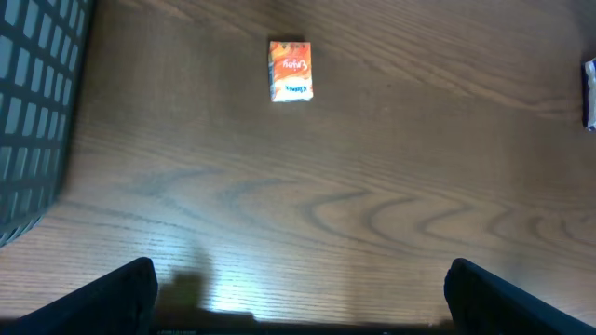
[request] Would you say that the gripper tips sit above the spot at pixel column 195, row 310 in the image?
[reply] Yes.
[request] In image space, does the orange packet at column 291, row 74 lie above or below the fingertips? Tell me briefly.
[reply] In the frame, the orange packet at column 291, row 74 is above the fingertips.
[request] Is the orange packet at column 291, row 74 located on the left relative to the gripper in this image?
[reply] yes
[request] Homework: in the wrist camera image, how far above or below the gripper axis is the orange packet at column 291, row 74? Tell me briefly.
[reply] Offset is 0.009 m up.
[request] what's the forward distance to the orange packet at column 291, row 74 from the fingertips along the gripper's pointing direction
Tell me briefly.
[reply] 0.331 m or so.
